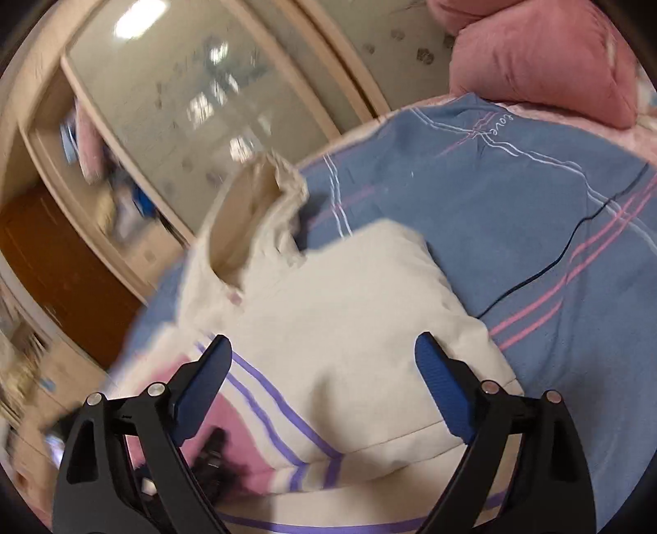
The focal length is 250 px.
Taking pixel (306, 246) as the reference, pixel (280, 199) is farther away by 2.6 in.
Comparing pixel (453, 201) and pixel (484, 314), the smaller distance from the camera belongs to pixel (484, 314).
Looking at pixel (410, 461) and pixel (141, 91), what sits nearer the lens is pixel (410, 461).
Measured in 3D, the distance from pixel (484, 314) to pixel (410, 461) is 5.0 in.
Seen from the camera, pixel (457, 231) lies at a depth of 9.8 in.
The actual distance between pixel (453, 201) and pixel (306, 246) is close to 9.3 in.
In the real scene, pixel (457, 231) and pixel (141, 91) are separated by 47.4 in, point to point.
